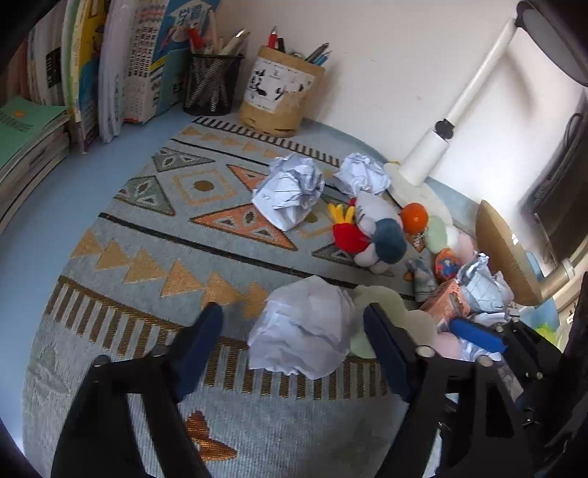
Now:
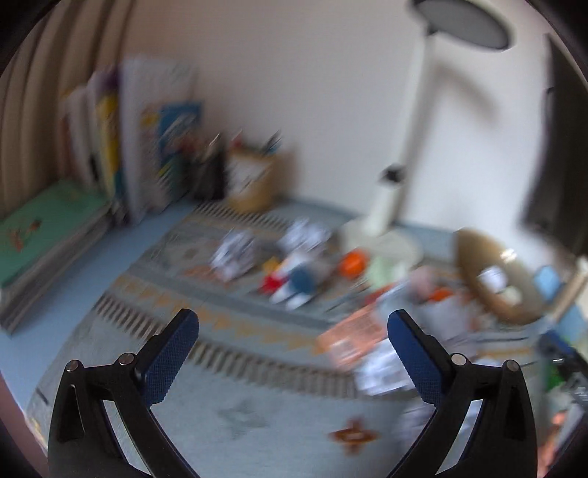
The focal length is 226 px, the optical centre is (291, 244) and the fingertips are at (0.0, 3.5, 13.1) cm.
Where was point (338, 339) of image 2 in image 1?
[438, 320]
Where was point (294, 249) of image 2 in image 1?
[359, 194]
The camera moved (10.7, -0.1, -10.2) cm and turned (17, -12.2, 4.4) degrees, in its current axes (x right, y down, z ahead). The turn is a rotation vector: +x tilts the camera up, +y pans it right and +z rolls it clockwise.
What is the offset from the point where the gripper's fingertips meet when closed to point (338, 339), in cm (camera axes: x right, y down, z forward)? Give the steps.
Match in image 1: (438, 320)
Lens distortion: too large to triangulate
Estimated depth ~ 19.9 cm
Right of the camera ~ 4.4 cm
Down from the camera ~ 9.1 cm
From the fingertips = (right, down, depth) - fingertips = (4.4, 9.1, 19.9) - (0.0, 3.5, 13.1) = (4.4, 5.6, 6.8) cm
Between the fingers? no
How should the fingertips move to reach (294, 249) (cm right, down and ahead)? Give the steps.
Match in image 1: (359, 194)
Lens distortion: small
Corrected for the turn = (359, 194) rotated by (-17, 12.2, -4.4) degrees = (412, 253)
Disparity in x = 412 - 294 = 118 px
Pixels from centre = 412 - 291 = 121 px
Depth = (focal length * move right - pixels from centre * move ahead) / disparity = (226 * 10.7 - 121 * (-10.2)) / 118 = (2418.2 - (-1234.2)) / 118 = 3652.4 / 118 = 31.0 cm
Right of the camera = (x - centre x) * depth / focal length = (294 - 291) * 31.0 / 226 = 0.4 cm
Down from the camera = (y - centre y) * depth / focal length = (249 - 244) * 31.0 / 226 = 0.7 cm
From the fingertips = (right, down, depth) - fingertips = (0.4, 0.7, 31.0) - (0.0, 3.5, 13.1) = (0.4, -2.8, 17.9) cm
Between the fingers? no
